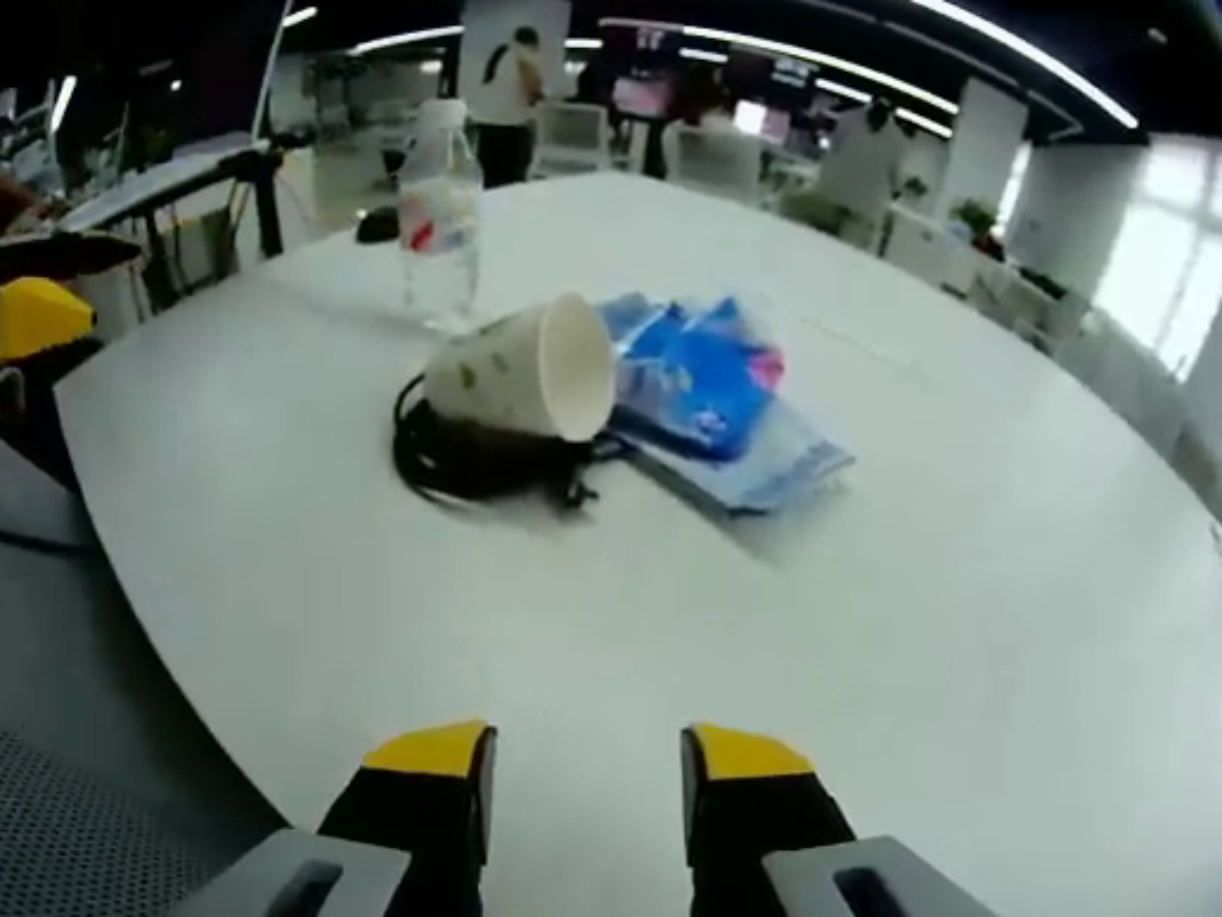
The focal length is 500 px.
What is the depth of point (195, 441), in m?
0.26
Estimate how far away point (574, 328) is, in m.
0.23
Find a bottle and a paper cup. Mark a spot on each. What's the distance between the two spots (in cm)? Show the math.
Bottle: at (439, 176), depth ≈ 28.1 cm
Paper cup: at (534, 373), depth ≈ 21.2 cm
Difference across the image ≈ 17.8 cm
Depth difference = 28.1 − 21.2 = 6.9 cm
Distance = √(difference across the image² + depth difference²) = √(17.8² + 6.9²) = 19.1 cm
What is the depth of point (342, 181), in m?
3.59
